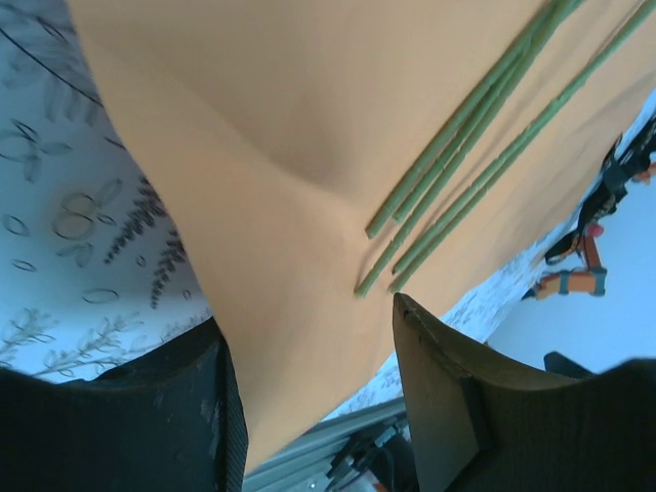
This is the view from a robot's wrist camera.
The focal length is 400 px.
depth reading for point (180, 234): 119 millimeters
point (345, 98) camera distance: 134 millimeters
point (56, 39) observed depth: 76 millimeters
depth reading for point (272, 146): 124 millimeters
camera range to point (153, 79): 90 millimeters
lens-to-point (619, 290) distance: 701 millimeters
